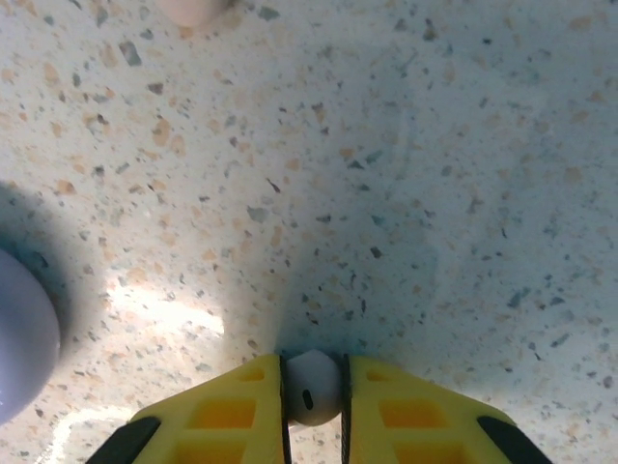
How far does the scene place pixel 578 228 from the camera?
0.267 feet

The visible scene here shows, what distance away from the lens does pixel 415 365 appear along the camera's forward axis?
9.3 cm

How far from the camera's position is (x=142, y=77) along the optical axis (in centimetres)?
7.5

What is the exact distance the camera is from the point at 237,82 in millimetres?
75

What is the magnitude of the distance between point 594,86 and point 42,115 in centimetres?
11.1

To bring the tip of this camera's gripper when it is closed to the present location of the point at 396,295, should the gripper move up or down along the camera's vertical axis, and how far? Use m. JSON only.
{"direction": "up", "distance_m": 0.021}

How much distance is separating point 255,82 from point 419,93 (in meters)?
0.03

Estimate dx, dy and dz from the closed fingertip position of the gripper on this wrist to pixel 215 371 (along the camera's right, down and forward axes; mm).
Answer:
(-25, 0, 3)

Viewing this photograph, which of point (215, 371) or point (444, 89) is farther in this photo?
point (215, 371)

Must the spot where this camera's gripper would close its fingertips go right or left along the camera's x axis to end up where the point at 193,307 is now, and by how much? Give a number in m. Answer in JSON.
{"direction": "left", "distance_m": 0.029}

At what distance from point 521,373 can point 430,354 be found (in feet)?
0.08

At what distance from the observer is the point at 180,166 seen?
8.0 centimetres

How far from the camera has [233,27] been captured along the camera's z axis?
0.236 ft

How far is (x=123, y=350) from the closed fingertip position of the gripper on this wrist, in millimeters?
49

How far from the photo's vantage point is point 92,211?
8.4cm

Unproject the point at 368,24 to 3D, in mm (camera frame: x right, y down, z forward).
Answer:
(11, -40, 71)

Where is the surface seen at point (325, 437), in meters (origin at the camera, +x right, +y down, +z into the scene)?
(0.004, 0.054, 0.101)

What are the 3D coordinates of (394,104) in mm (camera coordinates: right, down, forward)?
(17, -26, 75)

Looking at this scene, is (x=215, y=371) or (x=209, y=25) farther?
(x=215, y=371)

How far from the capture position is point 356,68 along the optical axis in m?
0.07

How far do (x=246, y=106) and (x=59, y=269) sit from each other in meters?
0.06

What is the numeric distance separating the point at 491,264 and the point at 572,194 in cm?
2.2

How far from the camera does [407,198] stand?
0.265 feet
